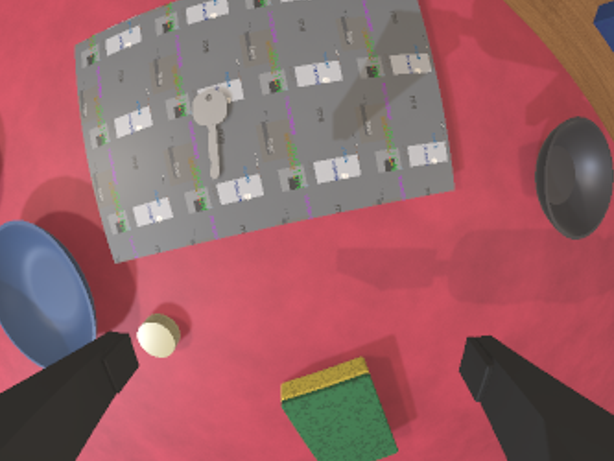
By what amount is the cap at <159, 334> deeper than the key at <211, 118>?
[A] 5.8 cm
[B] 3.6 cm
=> B
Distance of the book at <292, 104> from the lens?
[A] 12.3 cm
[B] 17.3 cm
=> B
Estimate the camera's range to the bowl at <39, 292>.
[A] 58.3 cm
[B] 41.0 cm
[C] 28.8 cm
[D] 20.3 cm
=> D
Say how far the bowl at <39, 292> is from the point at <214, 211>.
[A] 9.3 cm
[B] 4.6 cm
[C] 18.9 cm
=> C
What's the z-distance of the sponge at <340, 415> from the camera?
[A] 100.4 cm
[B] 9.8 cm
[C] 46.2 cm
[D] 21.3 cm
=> D
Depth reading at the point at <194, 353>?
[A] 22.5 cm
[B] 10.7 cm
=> A
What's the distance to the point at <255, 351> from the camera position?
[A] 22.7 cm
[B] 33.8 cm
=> A
